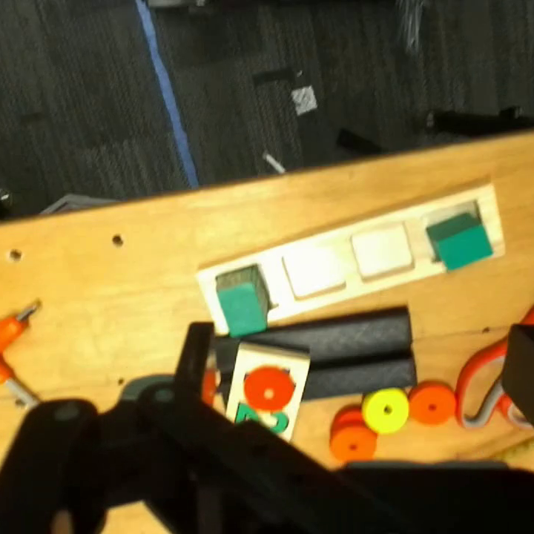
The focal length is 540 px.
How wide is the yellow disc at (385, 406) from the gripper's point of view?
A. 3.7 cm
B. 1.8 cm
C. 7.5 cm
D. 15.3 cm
A. 3.7 cm
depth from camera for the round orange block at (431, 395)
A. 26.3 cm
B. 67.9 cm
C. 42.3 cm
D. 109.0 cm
C. 42.3 cm
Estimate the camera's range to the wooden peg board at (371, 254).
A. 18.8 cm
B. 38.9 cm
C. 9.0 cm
B. 38.9 cm
